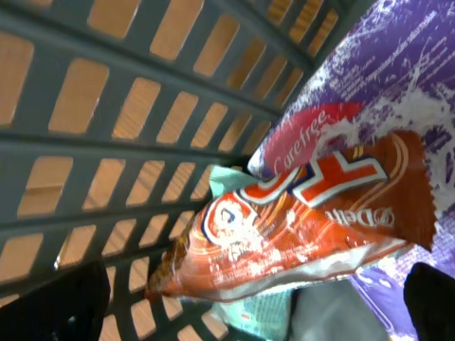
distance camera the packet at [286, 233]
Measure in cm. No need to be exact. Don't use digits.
thirteen centimetres
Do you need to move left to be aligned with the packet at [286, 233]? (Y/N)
N
